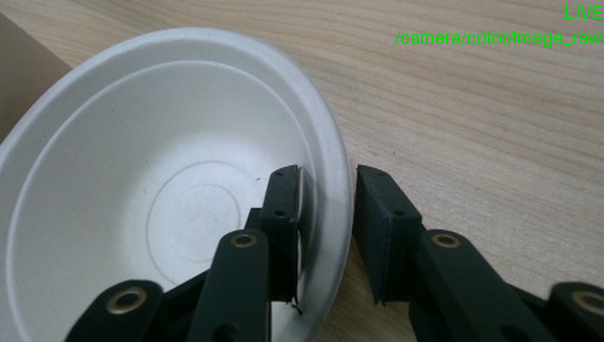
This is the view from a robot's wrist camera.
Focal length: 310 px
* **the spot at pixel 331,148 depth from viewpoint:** 97 millimetres
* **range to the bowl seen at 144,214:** 145 millimetres
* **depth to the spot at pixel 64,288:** 115 millimetres
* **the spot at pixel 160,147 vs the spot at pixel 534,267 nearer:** the spot at pixel 534,267
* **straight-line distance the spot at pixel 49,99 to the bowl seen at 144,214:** 60 millimetres
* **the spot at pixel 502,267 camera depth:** 105 millimetres
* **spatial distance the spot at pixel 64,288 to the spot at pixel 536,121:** 188 millimetres
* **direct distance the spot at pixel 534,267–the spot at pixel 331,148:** 79 millimetres
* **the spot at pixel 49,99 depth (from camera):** 119 millimetres
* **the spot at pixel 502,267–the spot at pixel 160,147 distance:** 147 millimetres
